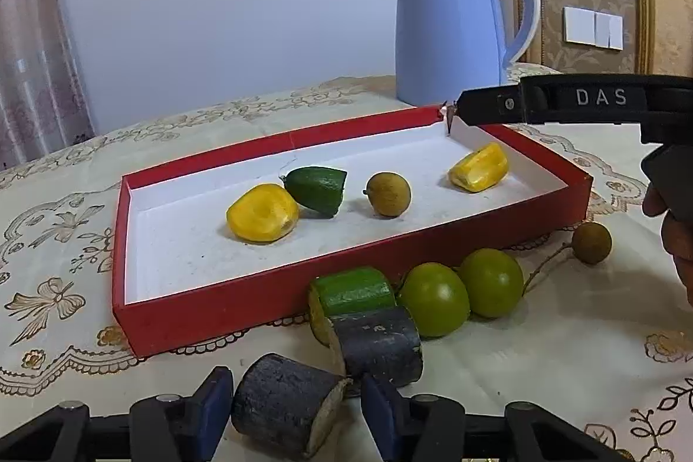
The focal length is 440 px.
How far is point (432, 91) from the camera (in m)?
0.516
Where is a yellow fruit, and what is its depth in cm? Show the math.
Pixel: (266, 212)
Opposite edges: (237, 236), (289, 194)
Span in the image = sqrt((289 - 237)**2 + (236 - 194)**2) = 67 px
Physical span ~ 4.3 cm
Distance = focal length * physical span / span in the image = 440 * 4.3 / 67 = 28.2 cm
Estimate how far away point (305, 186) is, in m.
0.290
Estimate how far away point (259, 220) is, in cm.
28.0
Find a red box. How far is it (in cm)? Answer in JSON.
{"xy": [181, 319], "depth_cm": 20.9}
